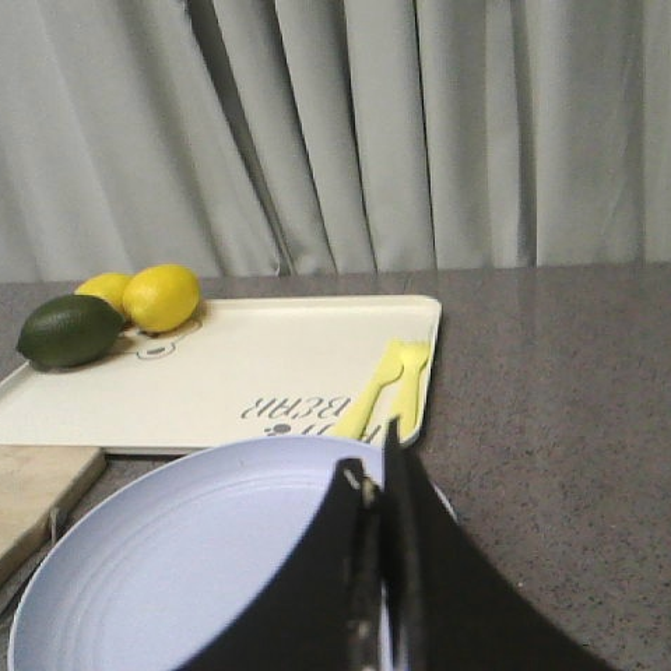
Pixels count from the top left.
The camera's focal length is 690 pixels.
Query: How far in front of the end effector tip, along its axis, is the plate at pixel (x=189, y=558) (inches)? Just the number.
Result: 9.0
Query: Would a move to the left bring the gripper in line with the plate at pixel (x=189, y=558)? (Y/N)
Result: Y
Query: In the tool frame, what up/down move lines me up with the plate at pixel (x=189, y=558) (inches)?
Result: 7.8 down
